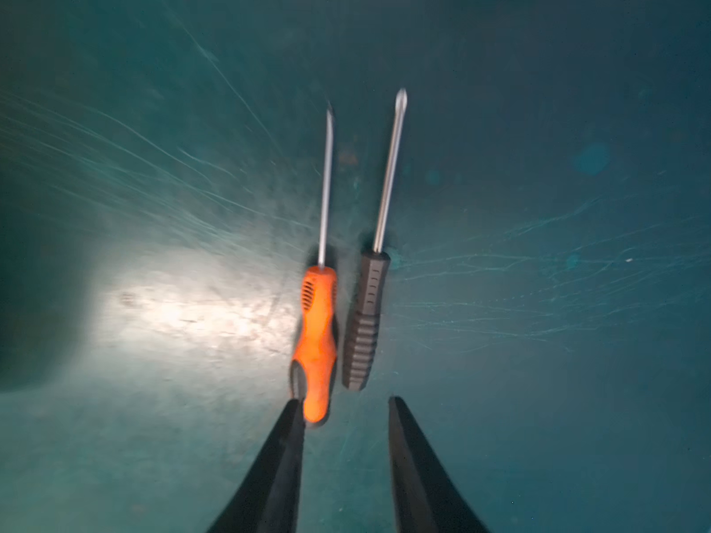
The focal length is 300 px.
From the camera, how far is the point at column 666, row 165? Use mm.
I'd estimate 172 millimeters.

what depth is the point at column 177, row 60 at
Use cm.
That's 12.2 centimeters.

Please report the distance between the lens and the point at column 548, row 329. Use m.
About 0.195 meters from the camera.

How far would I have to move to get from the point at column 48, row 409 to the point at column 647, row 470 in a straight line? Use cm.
41.6 centimeters

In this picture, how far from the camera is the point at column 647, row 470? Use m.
Depth: 0.250 meters.

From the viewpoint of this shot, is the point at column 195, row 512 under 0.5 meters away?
Yep

